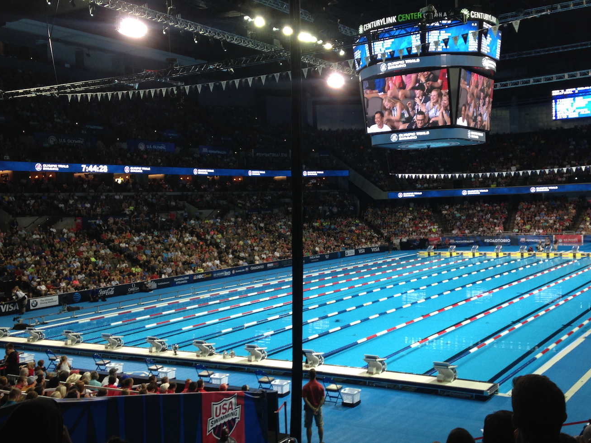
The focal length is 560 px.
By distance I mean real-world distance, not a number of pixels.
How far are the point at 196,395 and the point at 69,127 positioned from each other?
30.3m

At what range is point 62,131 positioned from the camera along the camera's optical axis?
107 ft

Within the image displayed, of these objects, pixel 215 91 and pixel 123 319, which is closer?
pixel 123 319

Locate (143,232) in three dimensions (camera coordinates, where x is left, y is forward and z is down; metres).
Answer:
(8.40, 31.39, 0.62)

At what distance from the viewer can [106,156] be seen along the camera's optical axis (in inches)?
1275

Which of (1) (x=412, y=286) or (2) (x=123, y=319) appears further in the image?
(1) (x=412, y=286)

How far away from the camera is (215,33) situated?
67.2ft

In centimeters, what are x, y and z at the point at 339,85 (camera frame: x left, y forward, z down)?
(-177, 2228, -546)

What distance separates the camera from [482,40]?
20893mm

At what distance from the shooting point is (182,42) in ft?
107

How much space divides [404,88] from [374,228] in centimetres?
2375

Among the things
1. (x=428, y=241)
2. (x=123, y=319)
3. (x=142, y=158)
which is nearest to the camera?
(x=123, y=319)

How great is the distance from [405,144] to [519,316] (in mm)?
9211

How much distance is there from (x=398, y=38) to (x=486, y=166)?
1102 inches

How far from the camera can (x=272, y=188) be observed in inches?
1728

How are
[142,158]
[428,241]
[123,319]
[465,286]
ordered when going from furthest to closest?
[428,241], [142,158], [465,286], [123,319]

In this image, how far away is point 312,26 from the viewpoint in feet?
70.1

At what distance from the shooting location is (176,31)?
30.7 m

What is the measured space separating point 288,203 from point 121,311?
2368cm

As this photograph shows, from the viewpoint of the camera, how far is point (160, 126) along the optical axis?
38.8m

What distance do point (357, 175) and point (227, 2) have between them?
29107mm

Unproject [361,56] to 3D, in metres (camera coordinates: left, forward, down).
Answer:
(-2.69, 22.33, -6.66)

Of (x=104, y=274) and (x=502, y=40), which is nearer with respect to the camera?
(x=104, y=274)
